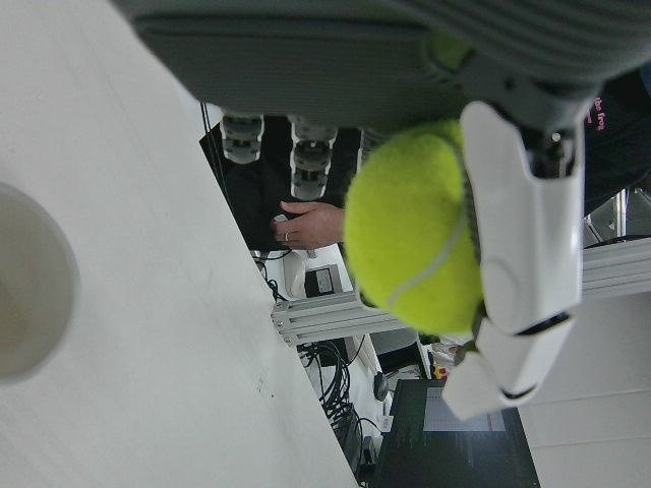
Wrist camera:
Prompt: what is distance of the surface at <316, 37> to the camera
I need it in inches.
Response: 3

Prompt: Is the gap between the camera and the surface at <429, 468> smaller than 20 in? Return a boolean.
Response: false

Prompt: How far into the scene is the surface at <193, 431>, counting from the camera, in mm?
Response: 465

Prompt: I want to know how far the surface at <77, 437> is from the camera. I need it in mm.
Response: 337

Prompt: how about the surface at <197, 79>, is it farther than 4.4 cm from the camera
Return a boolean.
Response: true

